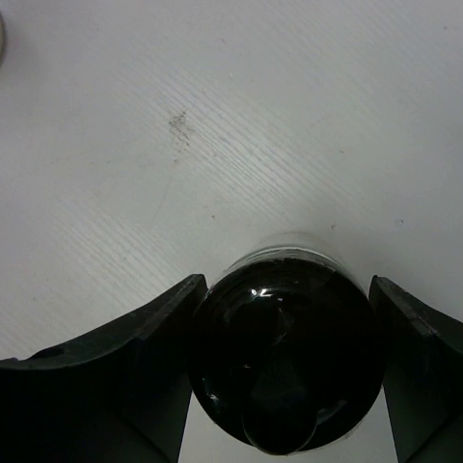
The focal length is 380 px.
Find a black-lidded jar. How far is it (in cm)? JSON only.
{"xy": [286, 362], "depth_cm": 9.4}
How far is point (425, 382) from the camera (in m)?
0.085
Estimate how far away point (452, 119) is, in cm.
22.1
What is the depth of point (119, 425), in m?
0.074
